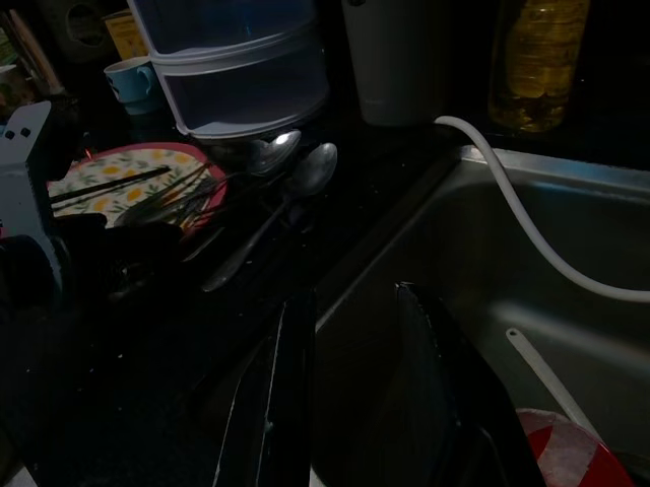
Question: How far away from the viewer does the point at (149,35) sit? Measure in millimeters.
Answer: 458 millimeters

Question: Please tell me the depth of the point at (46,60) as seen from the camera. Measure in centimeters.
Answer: 65.0 centimeters

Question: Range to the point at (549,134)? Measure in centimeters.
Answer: 40.1 centimeters

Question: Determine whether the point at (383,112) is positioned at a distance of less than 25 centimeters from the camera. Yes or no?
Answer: no

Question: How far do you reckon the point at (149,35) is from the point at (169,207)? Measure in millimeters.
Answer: 217 millimeters

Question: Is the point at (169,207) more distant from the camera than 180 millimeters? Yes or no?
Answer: yes

